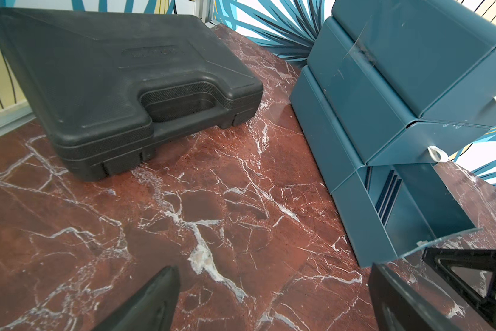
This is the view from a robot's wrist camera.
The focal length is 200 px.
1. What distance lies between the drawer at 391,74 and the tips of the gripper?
roughly 21.7cm
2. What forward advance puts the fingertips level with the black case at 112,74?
roughly 15.4cm
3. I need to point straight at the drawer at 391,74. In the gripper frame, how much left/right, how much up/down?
12.4cm to the right and 6.7cm up
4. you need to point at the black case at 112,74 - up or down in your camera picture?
up
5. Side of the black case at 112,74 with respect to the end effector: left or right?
left
